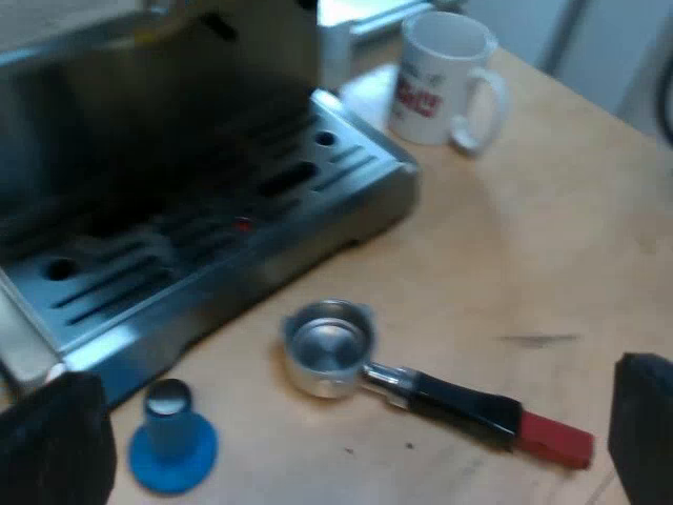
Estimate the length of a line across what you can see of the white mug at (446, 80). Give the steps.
Actual size ≈ 9.8 cm
Opposite edges: (399, 74), (507, 89)
Apparent size = sqrt((507 - 399)^2 + (89 - 74)^2) = 109 px
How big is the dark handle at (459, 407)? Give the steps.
Actual size ≈ 6.9 cm
Opposite edges: (411, 391), (518, 427)
Apparent size = sqrt((518 - 411)^2 + (427 - 391)^2) = 113 px
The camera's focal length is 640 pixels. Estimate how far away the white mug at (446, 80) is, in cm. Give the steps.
Distance from the camera = focal length * actual size / apparent size = 640 * 9.8 / 109 = 57.5 cm
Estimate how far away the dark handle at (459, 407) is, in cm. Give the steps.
Distance from the camera = focal length * actual size / apparent size = 640 * 6.9 / 113 = 39.1 cm
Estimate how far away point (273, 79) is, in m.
0.515
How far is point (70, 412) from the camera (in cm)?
10.4
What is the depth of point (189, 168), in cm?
46.8
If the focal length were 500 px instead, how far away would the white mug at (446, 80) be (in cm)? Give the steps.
Distance from the camera = focal length * actual size / apparent size = 500 * 9.8 / 109 = 45.0 cm
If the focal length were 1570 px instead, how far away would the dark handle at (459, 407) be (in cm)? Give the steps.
Distance from the camera = focal length * actual size / apparent size = 1570 * 6.9 / 113 = 95.9 cm
